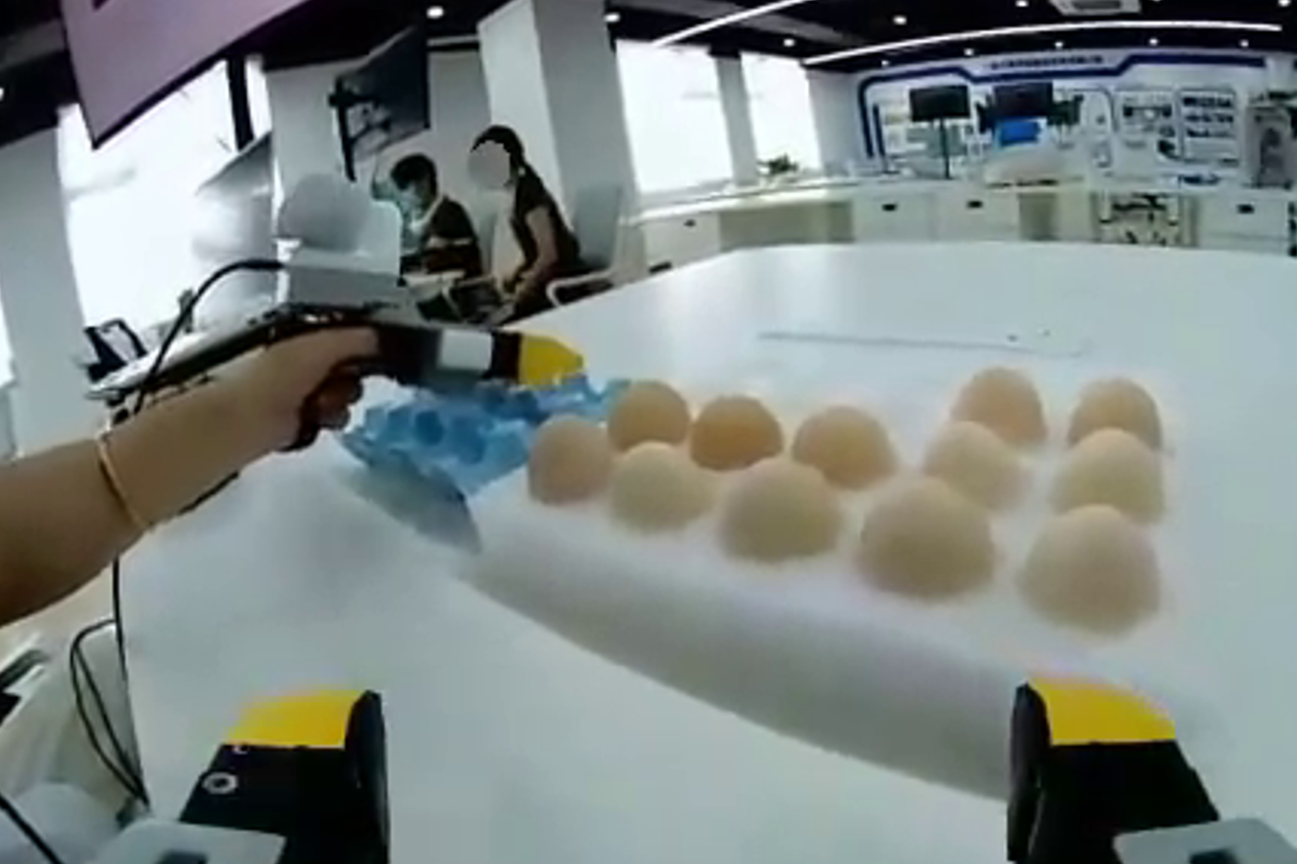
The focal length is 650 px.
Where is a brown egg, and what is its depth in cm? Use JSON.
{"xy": [737, 432], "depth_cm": 28.1}
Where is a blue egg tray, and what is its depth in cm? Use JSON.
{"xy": [431, 450], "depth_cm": 36.7}
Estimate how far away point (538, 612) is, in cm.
25.0
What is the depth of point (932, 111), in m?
5.29
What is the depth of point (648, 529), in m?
0.23
